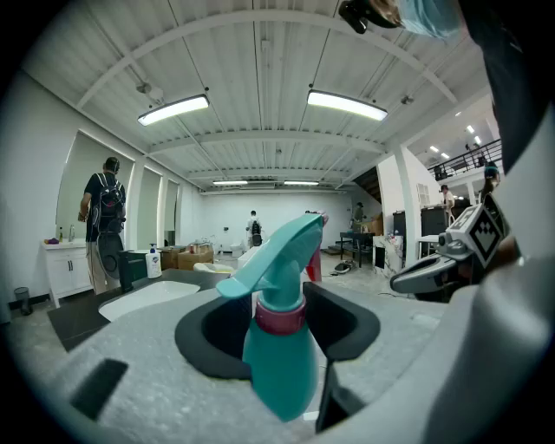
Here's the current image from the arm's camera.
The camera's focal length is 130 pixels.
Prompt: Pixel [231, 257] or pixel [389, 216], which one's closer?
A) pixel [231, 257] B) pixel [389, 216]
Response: B)

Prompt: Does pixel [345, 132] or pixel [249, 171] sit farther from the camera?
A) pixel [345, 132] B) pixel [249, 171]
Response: B)

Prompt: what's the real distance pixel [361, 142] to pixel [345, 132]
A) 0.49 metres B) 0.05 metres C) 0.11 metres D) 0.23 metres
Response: A)

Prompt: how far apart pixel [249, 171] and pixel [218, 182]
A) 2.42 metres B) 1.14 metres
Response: B)

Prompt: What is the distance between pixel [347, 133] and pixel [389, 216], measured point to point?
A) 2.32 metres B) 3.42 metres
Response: A)

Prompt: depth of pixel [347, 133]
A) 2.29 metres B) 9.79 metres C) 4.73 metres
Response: A)

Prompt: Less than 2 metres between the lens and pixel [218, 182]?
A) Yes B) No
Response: B)

